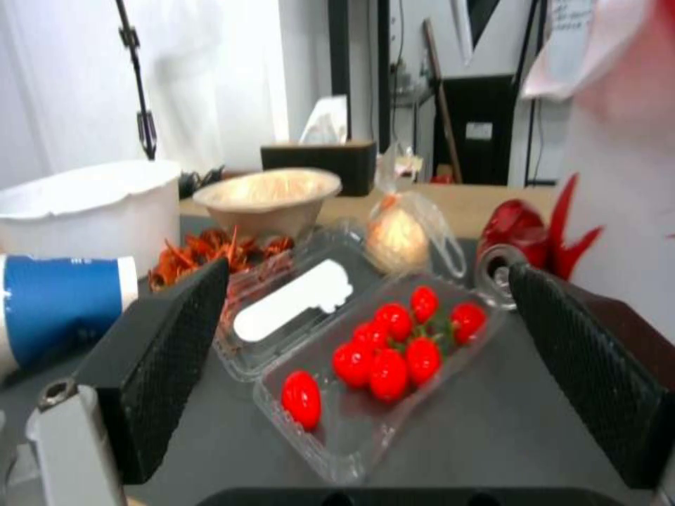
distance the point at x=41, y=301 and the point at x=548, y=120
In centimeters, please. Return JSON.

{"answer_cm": 267.1}

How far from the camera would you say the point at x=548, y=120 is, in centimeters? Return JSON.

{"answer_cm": 226.1}

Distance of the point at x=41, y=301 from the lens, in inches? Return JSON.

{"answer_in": 11.5}

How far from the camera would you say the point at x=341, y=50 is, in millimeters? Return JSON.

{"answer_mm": 839}

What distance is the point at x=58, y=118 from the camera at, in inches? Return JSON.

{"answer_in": 40.2}

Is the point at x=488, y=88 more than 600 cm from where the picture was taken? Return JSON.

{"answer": false}

